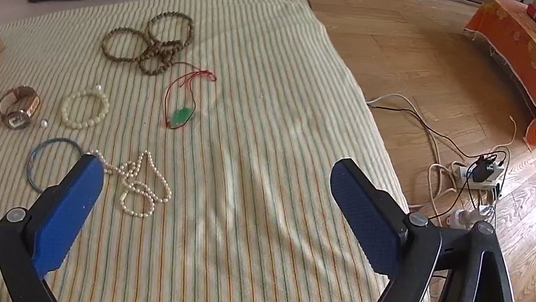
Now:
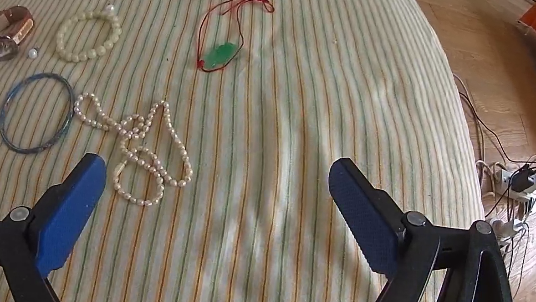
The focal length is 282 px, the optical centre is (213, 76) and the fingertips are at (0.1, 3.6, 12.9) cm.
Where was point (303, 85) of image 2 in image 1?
[238, 130]
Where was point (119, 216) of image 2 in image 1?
[128, 225]
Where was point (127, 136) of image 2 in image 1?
[125, 175]
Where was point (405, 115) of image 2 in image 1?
[317, 141]
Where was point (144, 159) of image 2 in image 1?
[139, 188]
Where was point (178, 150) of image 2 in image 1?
[160, 180]
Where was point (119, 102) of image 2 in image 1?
[116, 154]
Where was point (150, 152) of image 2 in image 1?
[142, 184]
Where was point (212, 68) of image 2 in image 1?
[176, 126]
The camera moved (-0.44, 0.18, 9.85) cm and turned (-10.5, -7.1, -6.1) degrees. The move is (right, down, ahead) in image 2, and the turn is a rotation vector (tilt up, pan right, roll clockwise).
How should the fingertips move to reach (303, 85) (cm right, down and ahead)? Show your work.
Same point in image 1: (238, 130)
Lens distortion: too large to triangulate
Depth by eye: about 19.0 cm
Right of the camera: about 6.3 cm
Down from the camera: about 0.6 cm
Offset = (right, down, depth) - fingertips = (6.3, 0.6, 19.0) - (0.1, 3.6, 12.9) = (6.2, -3.0, 6.1) cm
Between the fingers? no
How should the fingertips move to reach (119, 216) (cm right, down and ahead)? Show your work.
Same point in image 1: (128, 225)
Lens distortion: too large to triangulate
Depth by eye: about 14.1 cm
Right of the camera: about -5.4 cm
Down from the camera: about 8.0 cm
Offset = (right, down, depth) - fingertips = (-5.4, 8.0, 14.1) - (0.1, 3.6, 12.9) = (-5.5, 4.4, 1.2) cm
Between the fingers? no
